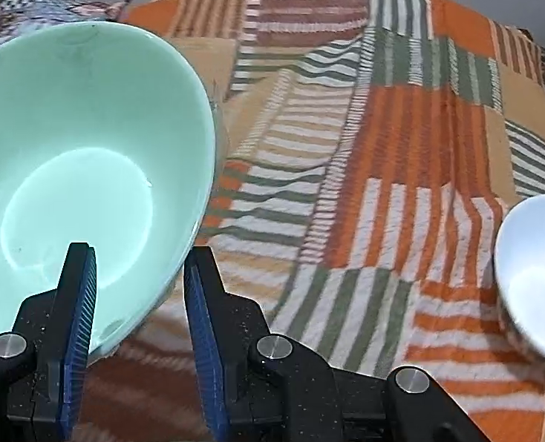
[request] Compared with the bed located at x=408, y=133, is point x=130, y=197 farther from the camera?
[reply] no
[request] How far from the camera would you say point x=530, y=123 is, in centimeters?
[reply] around 52.5 centimeters
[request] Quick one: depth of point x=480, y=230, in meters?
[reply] around 0.352 meters
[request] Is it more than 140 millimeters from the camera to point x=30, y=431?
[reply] no
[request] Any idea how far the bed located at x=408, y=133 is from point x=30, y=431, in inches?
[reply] around 18.1 inches
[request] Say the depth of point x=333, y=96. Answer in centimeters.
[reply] around 53.4 centimeters
